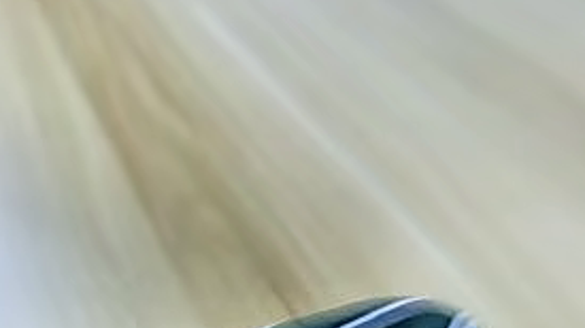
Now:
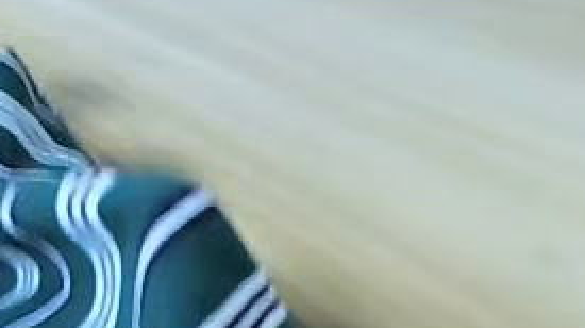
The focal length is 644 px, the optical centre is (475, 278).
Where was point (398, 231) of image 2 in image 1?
out of view
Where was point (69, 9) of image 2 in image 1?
[274, 96]
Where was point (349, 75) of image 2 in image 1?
[580, 315]
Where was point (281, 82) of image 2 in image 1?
[500, 293]
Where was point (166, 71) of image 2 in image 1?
[372, 226]
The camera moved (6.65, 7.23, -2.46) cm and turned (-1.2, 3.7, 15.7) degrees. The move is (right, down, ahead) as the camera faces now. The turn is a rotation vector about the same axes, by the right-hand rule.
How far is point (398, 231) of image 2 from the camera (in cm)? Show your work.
In image 1: out of view, so can't triangulate
Estimated depth: about 17.7 cm
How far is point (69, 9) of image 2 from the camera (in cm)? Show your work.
In image 1: (274, 96)
Lens distortion: small
Without the rotation = (274, 96) rotated by (1.2, -3.7, -15.7) degrees = (181, 146)
Parallax in y = 146 - 9 = 137 px
Pixels from centre = 146 - 278 = -132 px
Depth = (focal length * move down - pixels from centre * move ahead) / parallax = (644 * 7.23 - (-132) * (-2.46)) / 137 = (4656.12 - 324.72) / 137 = 4331.4 / 137 = 31.6 cm
